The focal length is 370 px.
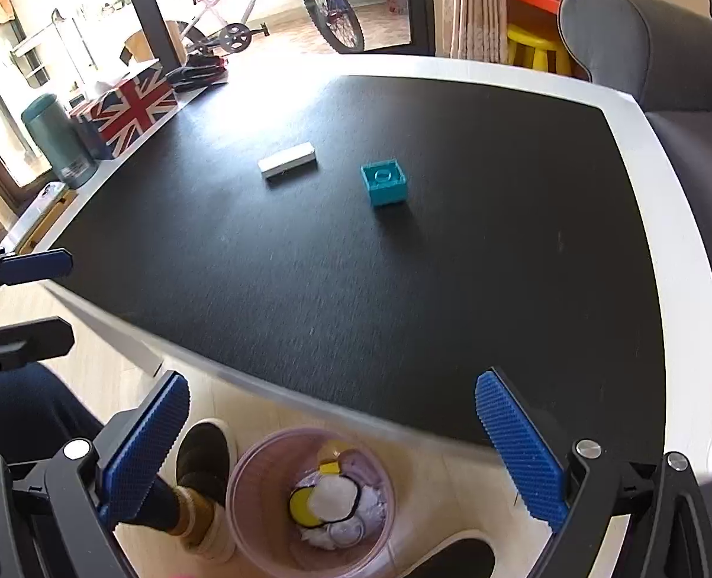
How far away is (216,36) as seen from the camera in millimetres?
1283

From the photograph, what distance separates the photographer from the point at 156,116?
492 millimetres

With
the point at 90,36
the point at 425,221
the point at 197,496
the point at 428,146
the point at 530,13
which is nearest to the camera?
the point at 425,221

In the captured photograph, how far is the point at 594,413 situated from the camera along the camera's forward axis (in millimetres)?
179

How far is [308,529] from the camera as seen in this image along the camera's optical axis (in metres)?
0.511

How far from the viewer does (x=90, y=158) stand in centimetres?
42.5

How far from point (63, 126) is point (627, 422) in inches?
27.44

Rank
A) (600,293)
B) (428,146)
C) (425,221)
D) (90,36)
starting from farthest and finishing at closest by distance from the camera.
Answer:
(90,36) → (428,146) → (425,221) → (600,293)

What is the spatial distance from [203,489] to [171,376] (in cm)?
55.1

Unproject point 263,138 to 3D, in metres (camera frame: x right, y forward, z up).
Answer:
(-0.108, 0.395, 0.178)

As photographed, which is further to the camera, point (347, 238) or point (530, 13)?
point (530, 13)

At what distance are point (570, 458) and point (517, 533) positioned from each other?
1.966 ft

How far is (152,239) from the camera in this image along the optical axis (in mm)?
317

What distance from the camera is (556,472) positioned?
0.066 meters

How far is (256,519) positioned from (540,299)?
464mm

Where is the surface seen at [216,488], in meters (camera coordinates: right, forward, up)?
(-0.231, 0.521, -0.345)

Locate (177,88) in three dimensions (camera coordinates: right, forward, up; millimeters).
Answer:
(-327, 544, 374)

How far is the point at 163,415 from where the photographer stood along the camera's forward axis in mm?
88

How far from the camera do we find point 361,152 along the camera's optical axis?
0.348m

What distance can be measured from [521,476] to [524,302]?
0.171m

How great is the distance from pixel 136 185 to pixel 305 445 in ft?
1.410

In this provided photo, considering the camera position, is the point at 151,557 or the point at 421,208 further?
the point at 151,557

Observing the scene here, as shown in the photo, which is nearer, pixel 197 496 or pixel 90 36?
pixel 197 496
